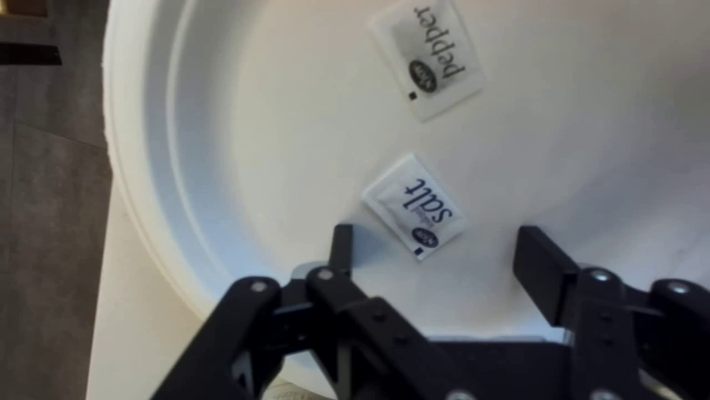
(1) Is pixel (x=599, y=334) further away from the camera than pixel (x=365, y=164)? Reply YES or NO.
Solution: NO
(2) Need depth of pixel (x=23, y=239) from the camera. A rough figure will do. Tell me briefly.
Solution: Looks like 112 centimetres.
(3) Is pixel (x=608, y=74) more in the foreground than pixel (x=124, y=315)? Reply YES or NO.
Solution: YES
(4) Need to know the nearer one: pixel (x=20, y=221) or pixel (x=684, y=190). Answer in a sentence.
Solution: Pixel (x=684, y=190) sits closer.
